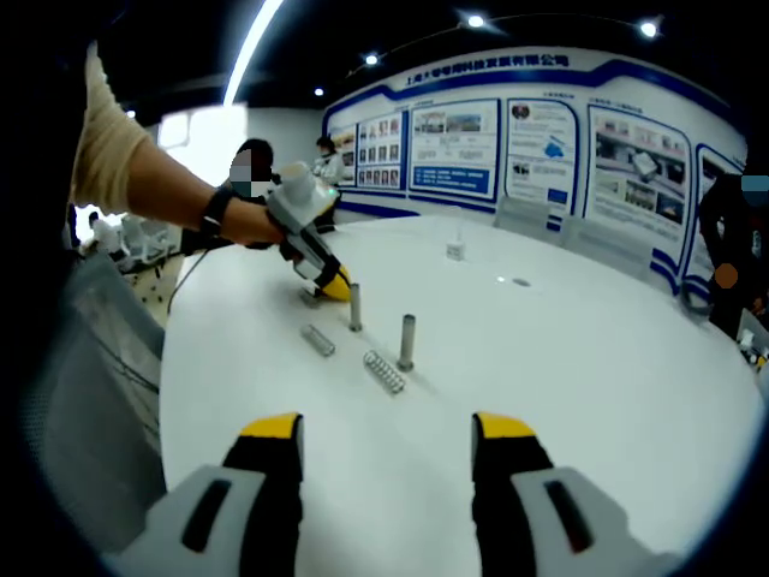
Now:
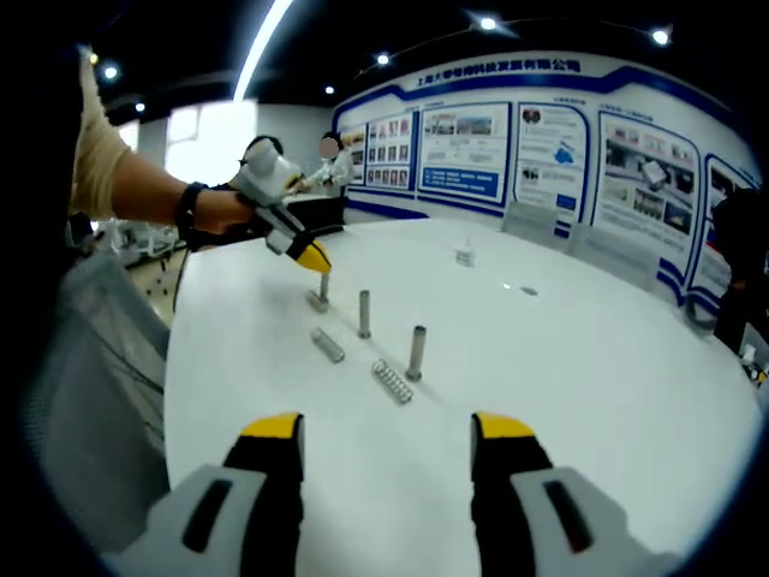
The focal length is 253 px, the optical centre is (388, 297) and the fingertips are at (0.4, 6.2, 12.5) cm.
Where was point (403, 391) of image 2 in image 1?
[395, 381]
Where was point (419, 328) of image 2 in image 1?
[409, 317]
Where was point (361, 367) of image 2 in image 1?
[352, 359]
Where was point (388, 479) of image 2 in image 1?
[384, 470]
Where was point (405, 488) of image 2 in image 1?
[402, 480]
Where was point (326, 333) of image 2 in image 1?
[316, 328]
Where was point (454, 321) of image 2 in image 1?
[448, 315]
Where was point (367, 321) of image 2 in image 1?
[357, 314]
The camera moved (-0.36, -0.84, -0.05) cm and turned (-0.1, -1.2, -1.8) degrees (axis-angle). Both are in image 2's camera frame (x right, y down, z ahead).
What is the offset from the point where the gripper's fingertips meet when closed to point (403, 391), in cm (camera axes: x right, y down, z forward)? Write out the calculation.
Same point in image 1: (395, 381)
Lens distortion: small
Without the rotation = (395, 381) rotated by (0.1, 1.2, 1.8) degrees = (398, 381)
Shift in y = 381 - 391 = -10 px
Pixels from centre = 381 - 297 = 84 px
Depth = (focal length · move down - pixels from centre · move ahead) / shift = (253 · (-0.84) - 84 · (-0.05)) / (-10) = (-212.52 - (-4.2)) / (-10) = -208.32 / (-10) = 20.8 cm
Right of the camera ≈ 1.3 cm
Down from the camera ≈ 8.2 cm
Offset = (right, down, depth) - fingertips = (1.3, 8.2, 20.8) - (0.4, 6.2, 12.5) = (0.9, 2.0, 8.3) cm
If I closed now, would that point be between the fingertips? no
